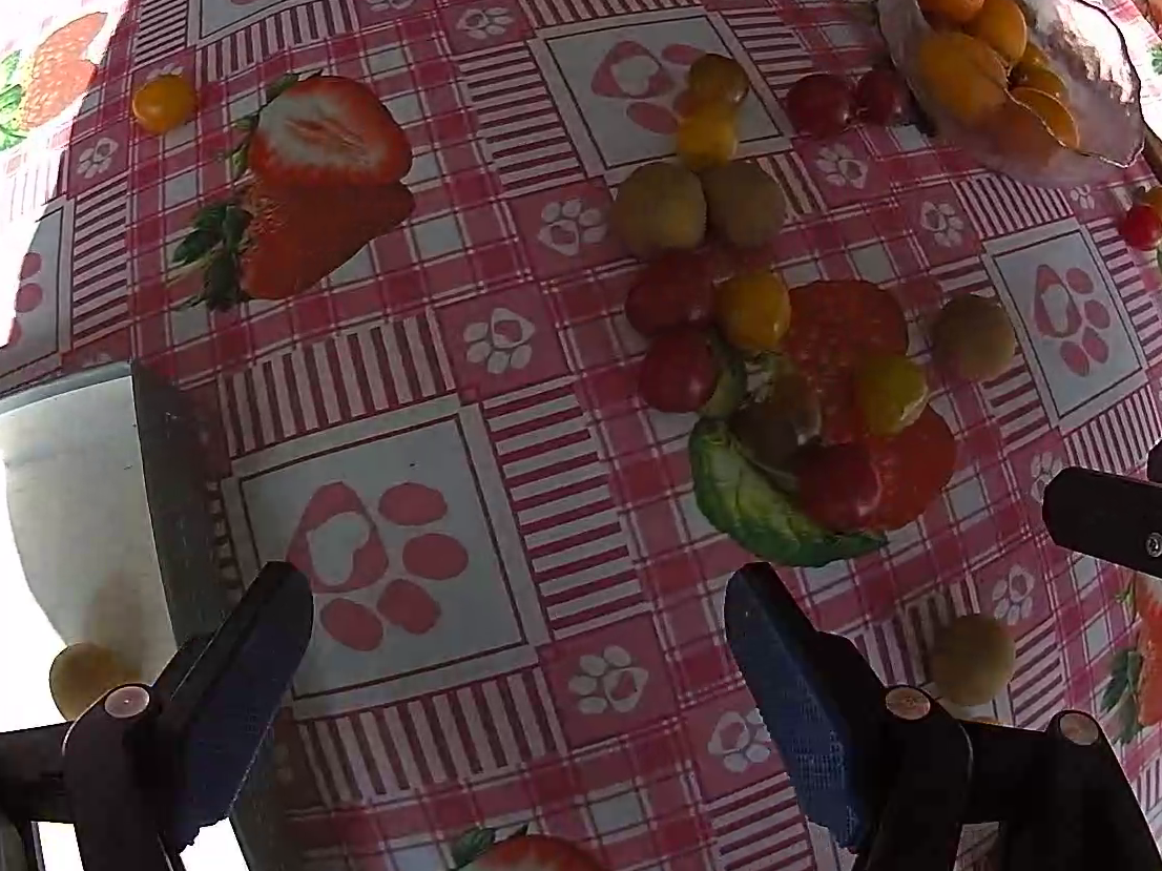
Tell me if the small red tomato at (677, 374) is wider than 40 millimeters. Return JSON.
Answer:
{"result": false}
Can you tell how far the small red tomato at (677, 374) is from the camera in millimeters? Return JSON.
Answer:
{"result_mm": 159}
What is the true 3D distance from the brown fruit at (747, 199) to the small red tomato at (677, 374) in millimeters? Return JSON.
Answer:
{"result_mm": 55}
What's the depth to the brown fruit at (747, 199) in millimeters? Return JSON.
Answer:
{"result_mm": 166}
